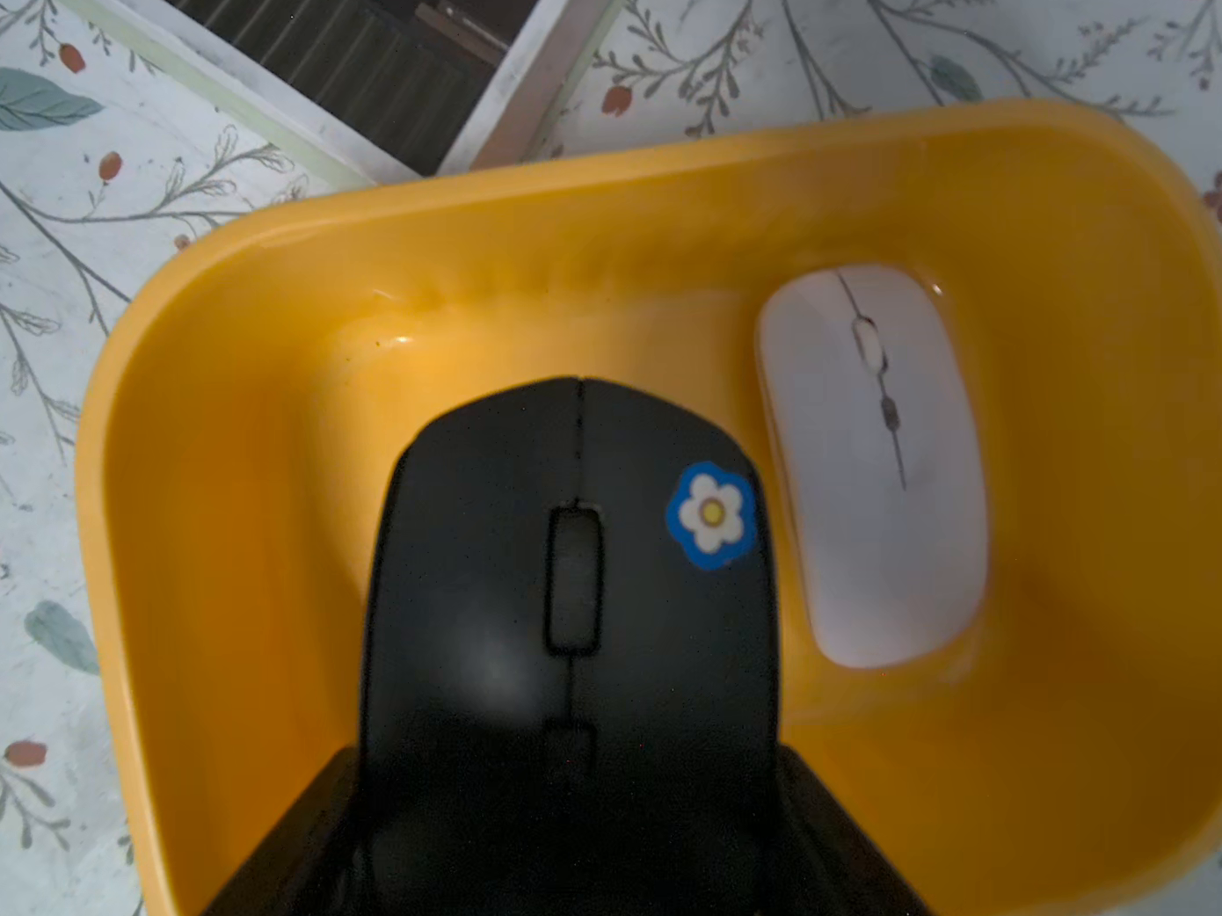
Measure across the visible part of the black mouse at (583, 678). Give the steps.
Real span ≈ 5.0 cm
Edges: (364, 678), (777, 678)
Span in the image = 777 − 364 = 413 px
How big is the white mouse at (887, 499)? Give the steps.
Real span ≈ 11.1 cm
Edges: (843, 267), (918, 656)
Span in the image = √((918 − 843)² + (656 − 267)²) = 396 px
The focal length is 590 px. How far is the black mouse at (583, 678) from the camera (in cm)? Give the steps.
Depth = focal length × real span ÷ span in the image = 590 × 5.0 ÷ 413 = 7.1 cm
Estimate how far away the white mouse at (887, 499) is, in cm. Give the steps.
Depth = focal length × real span ÷ span in the image = 590 × 11.1 ÷ 396 = 16.5 cm
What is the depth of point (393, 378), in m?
0.175
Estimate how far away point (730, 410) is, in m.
0.182
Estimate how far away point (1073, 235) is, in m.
0.143
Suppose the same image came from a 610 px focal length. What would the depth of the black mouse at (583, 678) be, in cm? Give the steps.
Depth = focal length × real span ÷ span in the image = 610 × 5.0 ÷ 413 = 7.4 cm
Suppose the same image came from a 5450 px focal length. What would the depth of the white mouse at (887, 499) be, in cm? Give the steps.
Depth = focal length × real span ÷ span in the image = 5450 × 11.1 ÷ 396 = 152.8 cm
